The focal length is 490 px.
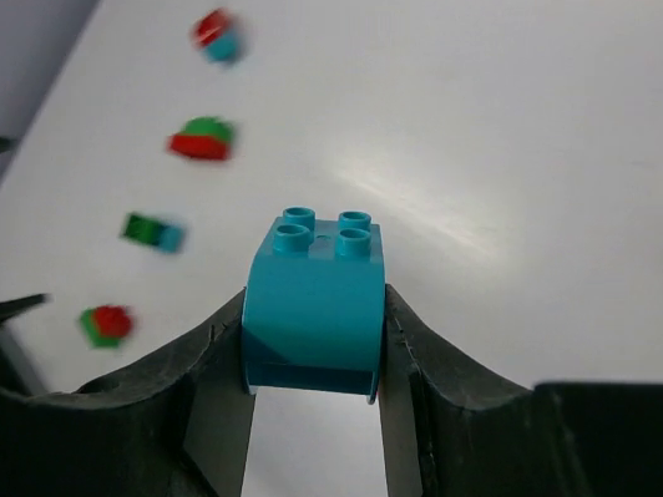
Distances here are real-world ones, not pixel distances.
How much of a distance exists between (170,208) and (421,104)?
1.030 feet

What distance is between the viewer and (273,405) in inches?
18.32

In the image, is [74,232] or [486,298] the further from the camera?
[74,232]

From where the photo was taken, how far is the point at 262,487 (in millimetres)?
457

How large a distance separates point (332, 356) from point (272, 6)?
53.5 cm

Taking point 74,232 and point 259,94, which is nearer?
point 259,94

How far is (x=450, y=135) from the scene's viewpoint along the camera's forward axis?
16.85 inches

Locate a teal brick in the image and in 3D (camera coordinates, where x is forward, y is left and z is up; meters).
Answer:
(315, 270), at (0.127, 0.004, -0.006)

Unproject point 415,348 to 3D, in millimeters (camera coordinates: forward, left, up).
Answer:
(93, -16, -19)

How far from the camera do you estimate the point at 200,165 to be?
1.850 feet

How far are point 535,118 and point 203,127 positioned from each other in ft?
1.098

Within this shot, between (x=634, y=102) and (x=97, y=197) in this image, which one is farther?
(x=97, y=197)

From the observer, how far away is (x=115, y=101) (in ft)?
2.169

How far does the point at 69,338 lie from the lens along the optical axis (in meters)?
0.619

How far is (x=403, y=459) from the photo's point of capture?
7.9 cm

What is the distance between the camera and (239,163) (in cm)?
53.6

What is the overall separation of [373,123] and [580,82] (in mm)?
180

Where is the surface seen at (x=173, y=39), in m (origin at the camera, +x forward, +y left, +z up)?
(0.627, 0.205, 0.272)
